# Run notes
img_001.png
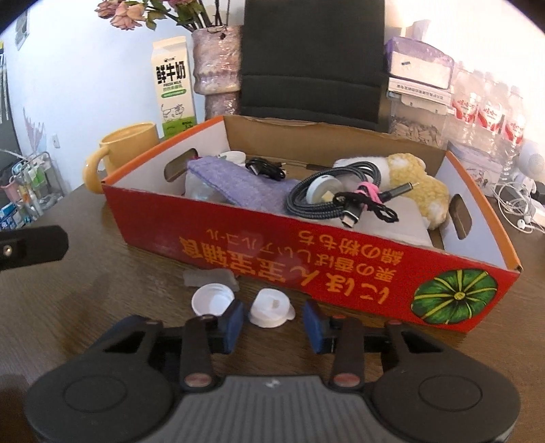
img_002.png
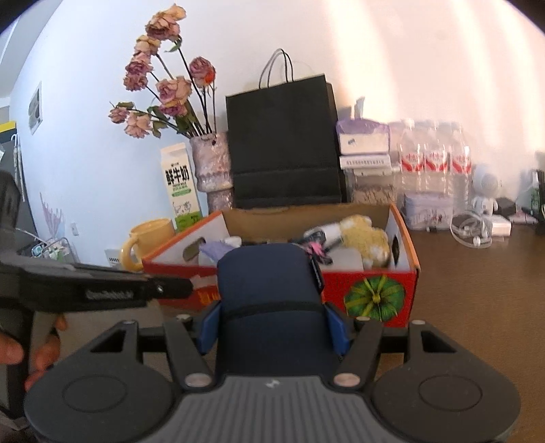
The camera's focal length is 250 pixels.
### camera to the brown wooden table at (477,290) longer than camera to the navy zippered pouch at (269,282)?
Yes

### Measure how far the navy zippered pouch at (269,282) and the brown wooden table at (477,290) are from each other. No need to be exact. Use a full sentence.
The navy zippered pouch at (269,282) and the brown wooden table at (477,290) are 0.29 metres apart.

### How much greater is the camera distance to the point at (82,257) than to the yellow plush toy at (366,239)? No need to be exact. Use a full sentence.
Subtracting the depth of the yellow plush toy at (366,239) from that of the point at (82,257) gives 1.04 metres.

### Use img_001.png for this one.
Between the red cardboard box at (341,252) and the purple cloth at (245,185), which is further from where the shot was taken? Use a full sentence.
Between the purple cloth at (245,185) and the red cardboard box at (341,252), the object deeper in the scene is the purple cloth.

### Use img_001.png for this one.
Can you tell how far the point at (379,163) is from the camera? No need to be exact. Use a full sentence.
The point at (379,163) is at a depth of 0.25 metres.

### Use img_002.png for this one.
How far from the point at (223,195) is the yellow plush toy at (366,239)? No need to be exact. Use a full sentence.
The point at (223,195) lies at a distance from the yellow plush toy at (366,239) of about 0.42 metres.

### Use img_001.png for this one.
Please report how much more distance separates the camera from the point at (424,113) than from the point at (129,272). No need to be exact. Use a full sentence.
Subtracting the depth of the point at (129,272) from that of the point at (424,113) gives 0.11 metres.

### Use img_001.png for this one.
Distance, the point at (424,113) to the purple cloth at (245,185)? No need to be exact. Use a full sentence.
The actual distance between the point at (424,113) and the purple cloth at (245,185) is close to 0.33 metres.

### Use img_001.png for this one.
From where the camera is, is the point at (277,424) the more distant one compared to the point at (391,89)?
No

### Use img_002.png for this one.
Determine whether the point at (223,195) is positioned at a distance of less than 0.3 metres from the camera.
No

